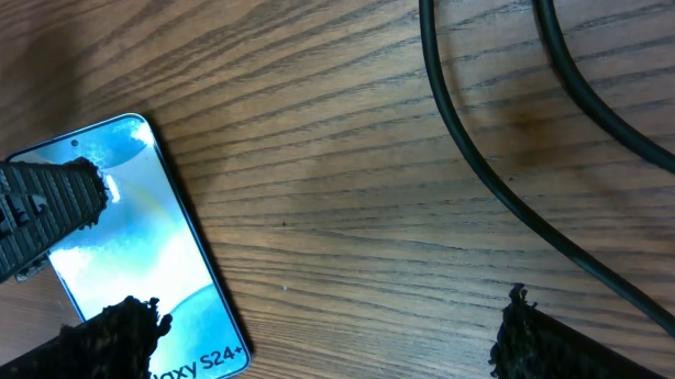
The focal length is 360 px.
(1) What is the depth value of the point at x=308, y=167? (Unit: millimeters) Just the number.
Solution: 162
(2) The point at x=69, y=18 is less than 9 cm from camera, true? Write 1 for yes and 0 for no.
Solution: 0
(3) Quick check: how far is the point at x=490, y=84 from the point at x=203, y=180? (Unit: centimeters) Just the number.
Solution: 14.3
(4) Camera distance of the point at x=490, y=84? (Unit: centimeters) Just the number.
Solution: 12.5
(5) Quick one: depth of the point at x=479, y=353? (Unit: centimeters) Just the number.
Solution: 15.9
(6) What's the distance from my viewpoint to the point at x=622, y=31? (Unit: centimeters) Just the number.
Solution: 10.8
